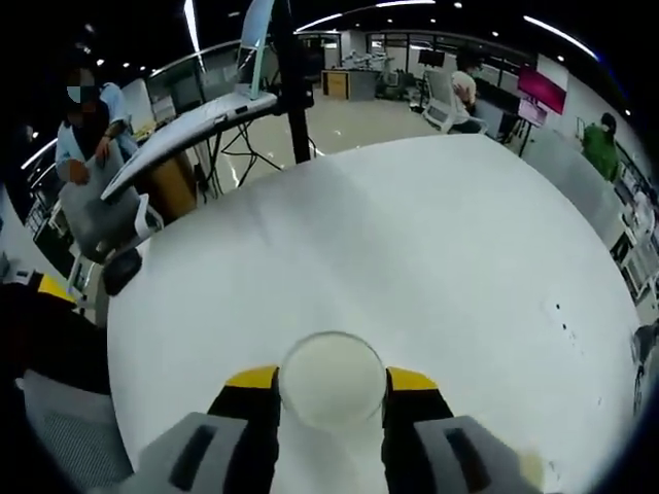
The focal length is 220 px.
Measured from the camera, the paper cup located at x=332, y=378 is 8.6 cm away.
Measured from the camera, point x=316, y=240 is 26.2 cm away.
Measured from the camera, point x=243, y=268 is 24.2 cm away.
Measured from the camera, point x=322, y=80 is 342.9 cm away.
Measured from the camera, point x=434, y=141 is 46.6 cm away.
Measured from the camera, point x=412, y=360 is 17.3 cm away.
